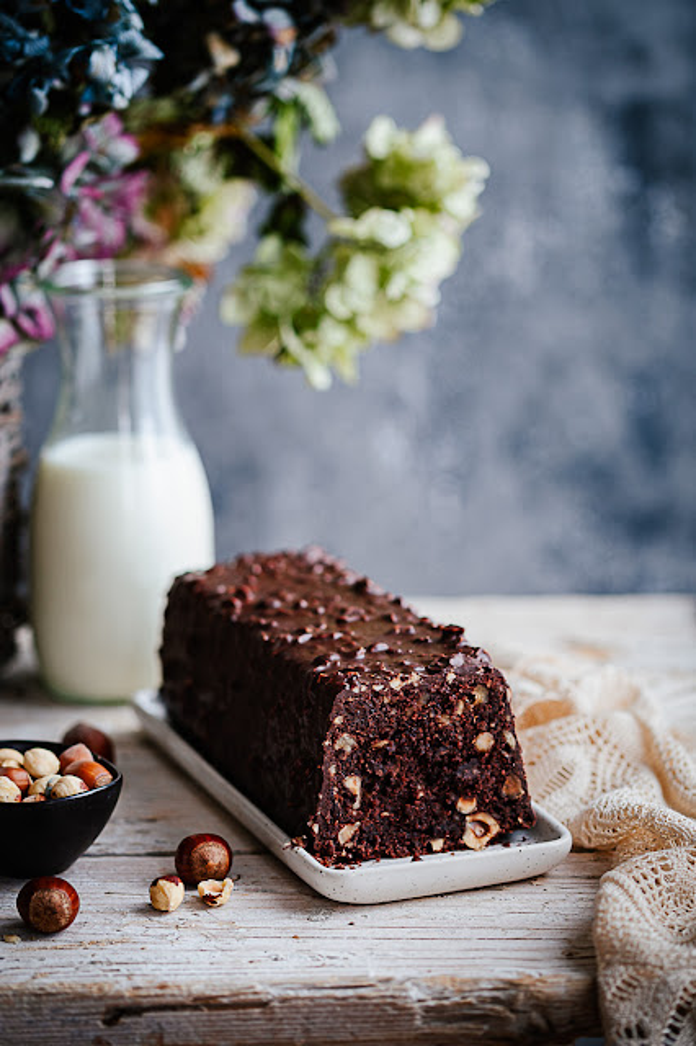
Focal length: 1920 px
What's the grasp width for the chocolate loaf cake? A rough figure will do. I'd put it at 4 inches.
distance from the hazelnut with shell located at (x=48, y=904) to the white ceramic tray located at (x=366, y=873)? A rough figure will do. Roughly 5 inches.
